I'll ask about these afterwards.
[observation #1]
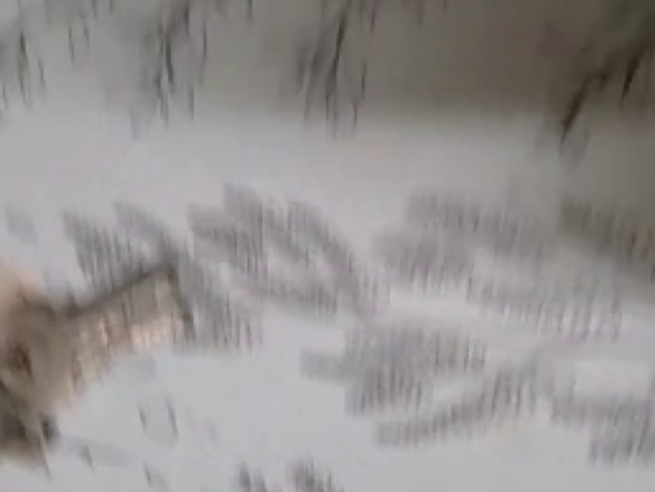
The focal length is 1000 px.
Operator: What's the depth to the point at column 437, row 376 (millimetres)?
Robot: The distance between the lens and the point at column 437, row 376 is 138 mm.
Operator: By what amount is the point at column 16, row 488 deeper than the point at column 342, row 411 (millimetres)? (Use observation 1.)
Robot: The depth gap between the point at column 342, row 411 and the farther point at column 16, row 488 is 33 mm.
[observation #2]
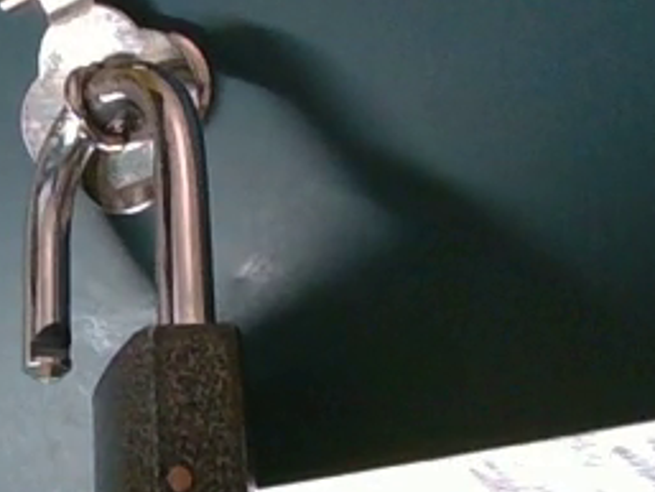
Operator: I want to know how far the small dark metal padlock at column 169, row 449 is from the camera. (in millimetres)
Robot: The distance between the camera and the small dark metal padlock at column 169, row 449 comes out to 79 mm.
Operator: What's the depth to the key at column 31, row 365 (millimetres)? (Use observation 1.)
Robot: The camera depth at the key at column 31, row 365 is 165 mm.
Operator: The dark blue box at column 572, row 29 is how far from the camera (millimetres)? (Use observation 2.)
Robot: Relative to the camera, the dark blue box at column 572, row 29 sits at a depth of 102 mm.
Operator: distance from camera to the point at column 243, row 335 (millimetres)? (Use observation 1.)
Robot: The z-distance from the camera to the point at column 243, row 335 is 146 mm.
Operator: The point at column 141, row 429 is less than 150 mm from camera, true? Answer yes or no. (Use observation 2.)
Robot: yes
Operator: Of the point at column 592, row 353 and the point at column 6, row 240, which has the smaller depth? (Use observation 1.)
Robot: Weighing the point at column 592, row 353 against the point at column 6, row 240 for camera distance, the nearer is the point at column 592, row 353.
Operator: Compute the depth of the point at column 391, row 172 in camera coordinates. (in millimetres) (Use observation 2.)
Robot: The image puts the point at column 391, row 172 at a depth of 109 mm.
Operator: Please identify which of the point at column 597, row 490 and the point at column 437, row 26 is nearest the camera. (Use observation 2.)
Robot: In the comparison between the point at column 597, row 490 and the point at column 437, row 26, the closer to the camera is the point at column 437, row 26.
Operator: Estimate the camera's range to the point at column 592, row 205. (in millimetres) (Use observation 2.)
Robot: Measured from the camera, the point at column 592, row 205 is 103 mm away.
